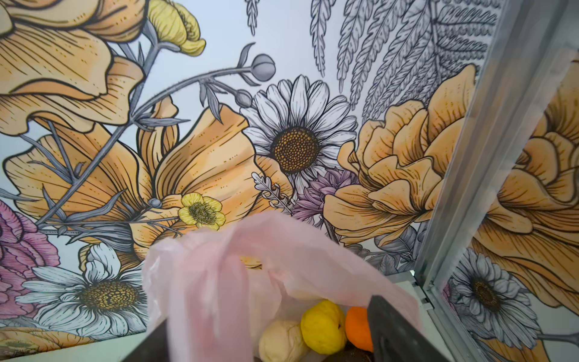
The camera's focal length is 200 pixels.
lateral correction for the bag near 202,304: left 3 centimeters
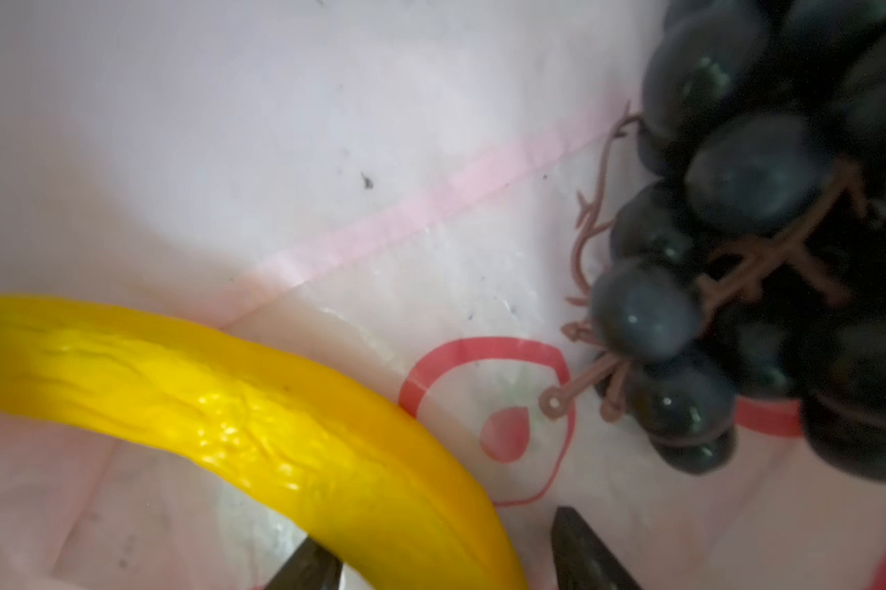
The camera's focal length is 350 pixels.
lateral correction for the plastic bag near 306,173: left 4 centimeters
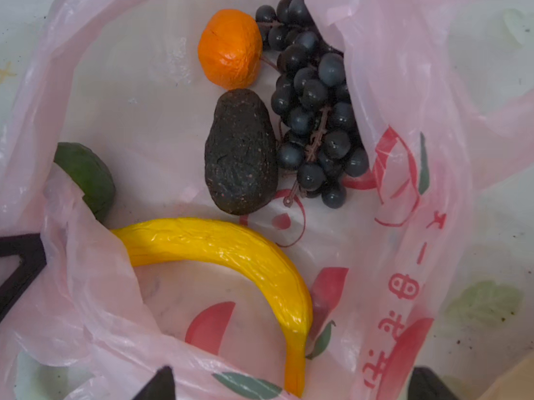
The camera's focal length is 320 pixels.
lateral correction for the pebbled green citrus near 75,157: left 15 centimeters
